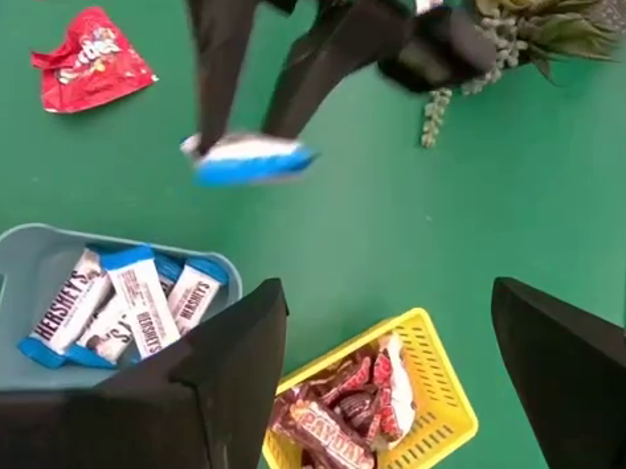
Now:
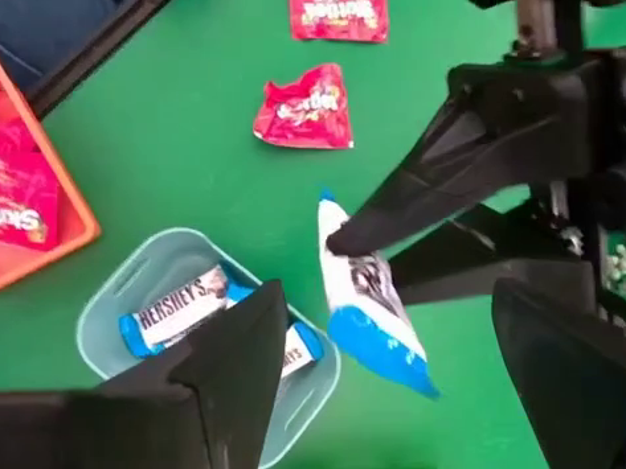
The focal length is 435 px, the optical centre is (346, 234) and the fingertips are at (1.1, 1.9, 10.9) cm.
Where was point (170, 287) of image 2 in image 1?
[52, 292]
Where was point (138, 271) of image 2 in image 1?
[0, 292]
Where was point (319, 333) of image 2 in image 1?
[211, 256]
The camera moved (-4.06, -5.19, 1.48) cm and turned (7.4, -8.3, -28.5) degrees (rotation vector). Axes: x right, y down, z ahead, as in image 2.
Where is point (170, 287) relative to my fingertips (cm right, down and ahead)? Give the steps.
Match in image 1: (52, 292)
Lens distortion: small
With the camera's turn undone = (52, 292) rotated by (-7.4, 8.3, 28.5) degrees = (127, 218)
Disparity in y = 218 - 287 = -69 px
Pixels from centre = 218 - 234 = -16 px
Depth = (focal length × move down - pixels from centre × move ahead) / disparity = (435 × (-5.19) - (-16) × 1.48) / (-69) = (-2257.65 - (-23.68)) / (-69) = -2233.97 / (-69) = 32.4 cm
Right of the camera ≈ -13.3 cm
Down from the camera ≈ 4.0 cm
Offset = (right, down, depth) - fingertips = (-13.3, 4.0, 32.4) - (1.1, 1.9, 10.9) = (-14.4, 2.1, 21.5) cm
Between the fingers? no
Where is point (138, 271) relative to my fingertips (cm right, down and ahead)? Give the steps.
Match in image 1: (0, 292)
Lens distortion: small
With the camera's turn undone = (0, 292) rotated by (-7.4, 8.3, 28.5) degrees = (90, 196)
Disparity in y = 196 - 271 = -75 px
Pixels from centre = 196 - 234 = -38 px
Depth = (focal length × move down - pixels from centre × move ahead) / disparity = (435 × (-5.19) - (-38) × 1.48) / (-75) = (-2257.65 - (-56.24)) / (-75) = -2201.41 / (-75) = 29.4 cm
Right of the camera = (x - centre x) × depth / focal length = (138 - 346) × 29.4 / 435 = -14.1 cm
Down from the camera = (y - centre y) × depth / focal length = (271 - 234) × 29.4 / 435 = 2.5 cm
Offset = (right, down, depth) - fingertips = (-14.1, 2.5, 29.4) - (1.1, 1.9, 10.9) = (-15.2, 0.6, 18.5) cm
Between the fingers? no
